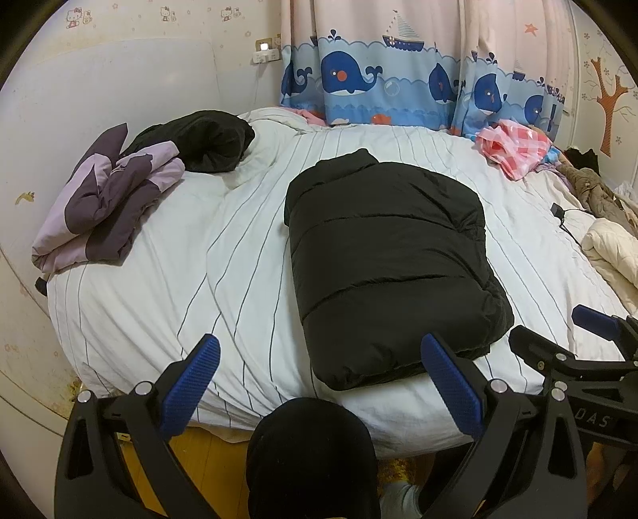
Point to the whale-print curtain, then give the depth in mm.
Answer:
[379,80], 909 mm

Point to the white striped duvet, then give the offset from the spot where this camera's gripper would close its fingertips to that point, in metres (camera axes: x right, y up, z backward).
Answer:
(179,272), offset (-0.251, 0.027, -0.267)

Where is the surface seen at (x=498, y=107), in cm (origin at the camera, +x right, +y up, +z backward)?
(88.3, 79.0, -78.1)

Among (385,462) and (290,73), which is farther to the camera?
(290,73)

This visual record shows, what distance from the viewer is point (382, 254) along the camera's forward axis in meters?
0.256

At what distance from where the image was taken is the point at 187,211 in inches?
19.54

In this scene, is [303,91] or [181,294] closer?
[181,294]

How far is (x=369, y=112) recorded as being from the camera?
1023 millimetres

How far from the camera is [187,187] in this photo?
536 millimetres

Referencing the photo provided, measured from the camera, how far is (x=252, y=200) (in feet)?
2.096

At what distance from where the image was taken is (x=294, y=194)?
1.418 ft

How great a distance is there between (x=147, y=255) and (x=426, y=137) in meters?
1.126

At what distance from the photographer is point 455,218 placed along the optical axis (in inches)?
12.67

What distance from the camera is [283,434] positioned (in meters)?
0.211

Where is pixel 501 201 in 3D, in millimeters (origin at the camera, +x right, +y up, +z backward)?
(547, 199, -581)

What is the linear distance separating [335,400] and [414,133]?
3.696 ft

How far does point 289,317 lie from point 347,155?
304 mm

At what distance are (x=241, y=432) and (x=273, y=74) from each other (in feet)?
4.998

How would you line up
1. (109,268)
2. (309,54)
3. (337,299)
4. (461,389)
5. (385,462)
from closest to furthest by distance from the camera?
(461,389) → (337,299) → (109,268) → (385,462) → (309,54)
